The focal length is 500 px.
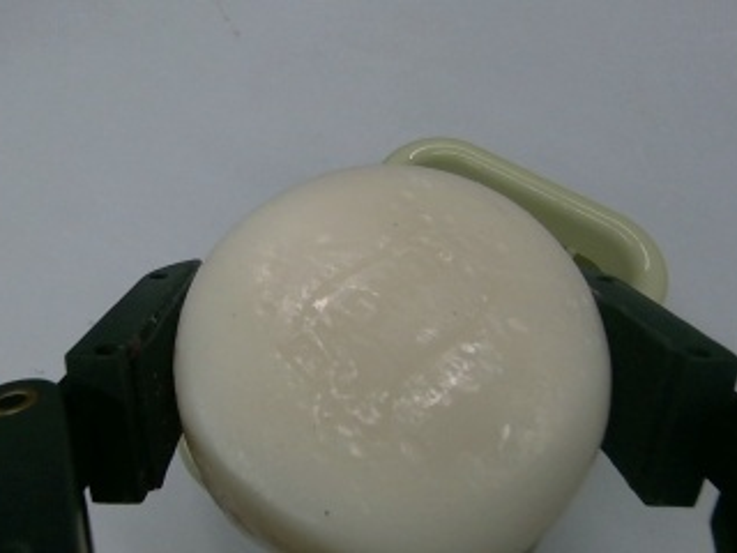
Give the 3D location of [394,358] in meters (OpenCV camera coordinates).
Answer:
(0.003, 0.011, 0.068)

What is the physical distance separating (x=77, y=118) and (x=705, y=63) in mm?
268

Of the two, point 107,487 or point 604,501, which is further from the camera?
point 604,501

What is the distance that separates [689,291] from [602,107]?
83 millimetres

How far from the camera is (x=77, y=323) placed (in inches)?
6.45

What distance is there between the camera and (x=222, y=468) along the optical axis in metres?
0.064

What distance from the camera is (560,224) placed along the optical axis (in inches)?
5.81

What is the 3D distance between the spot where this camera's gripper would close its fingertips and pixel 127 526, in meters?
0.095

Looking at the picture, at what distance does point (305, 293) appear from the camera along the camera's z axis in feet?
0.236

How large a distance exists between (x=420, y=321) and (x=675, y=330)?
1.49 inches

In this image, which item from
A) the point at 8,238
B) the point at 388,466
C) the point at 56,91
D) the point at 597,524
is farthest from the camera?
the point at 56,91

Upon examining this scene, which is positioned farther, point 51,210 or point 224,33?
point 224,33

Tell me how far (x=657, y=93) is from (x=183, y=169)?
0.193 metres

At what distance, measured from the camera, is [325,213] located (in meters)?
0.079

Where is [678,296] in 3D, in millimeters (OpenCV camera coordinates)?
(98, 6, 166)

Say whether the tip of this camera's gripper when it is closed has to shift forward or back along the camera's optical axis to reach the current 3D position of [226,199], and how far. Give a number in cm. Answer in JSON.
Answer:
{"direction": "forward", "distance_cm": 7.5}

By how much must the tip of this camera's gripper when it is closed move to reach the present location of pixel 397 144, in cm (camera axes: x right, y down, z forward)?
(1.0, -5.9, 8.7)

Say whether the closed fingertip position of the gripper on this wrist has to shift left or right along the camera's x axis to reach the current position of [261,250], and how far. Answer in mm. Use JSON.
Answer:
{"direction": "left", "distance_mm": 17}

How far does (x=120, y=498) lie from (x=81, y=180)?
0.545 ft

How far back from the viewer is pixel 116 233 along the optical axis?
182 mm

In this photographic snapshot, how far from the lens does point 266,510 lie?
0.062 m

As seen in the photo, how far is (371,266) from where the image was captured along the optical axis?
0.074m

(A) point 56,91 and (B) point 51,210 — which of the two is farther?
(A) point 56,91

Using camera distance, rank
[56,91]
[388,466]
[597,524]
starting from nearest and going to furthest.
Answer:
[388,466], [597,524], [56,91]

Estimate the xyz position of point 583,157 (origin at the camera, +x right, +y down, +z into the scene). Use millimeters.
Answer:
(80, -45, 194)

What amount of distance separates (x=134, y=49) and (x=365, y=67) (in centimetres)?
11.3

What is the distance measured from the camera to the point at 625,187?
0.187 m
